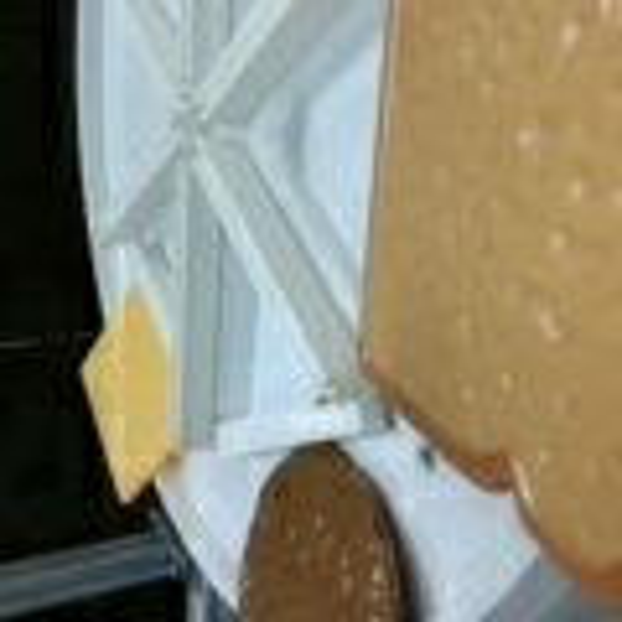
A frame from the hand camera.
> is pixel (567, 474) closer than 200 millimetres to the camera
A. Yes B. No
A
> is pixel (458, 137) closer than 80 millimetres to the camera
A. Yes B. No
B
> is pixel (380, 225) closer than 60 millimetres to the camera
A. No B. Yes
A
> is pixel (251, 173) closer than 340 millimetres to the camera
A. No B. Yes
B
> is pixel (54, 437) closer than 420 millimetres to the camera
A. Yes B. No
B
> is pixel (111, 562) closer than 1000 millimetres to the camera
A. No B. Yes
B
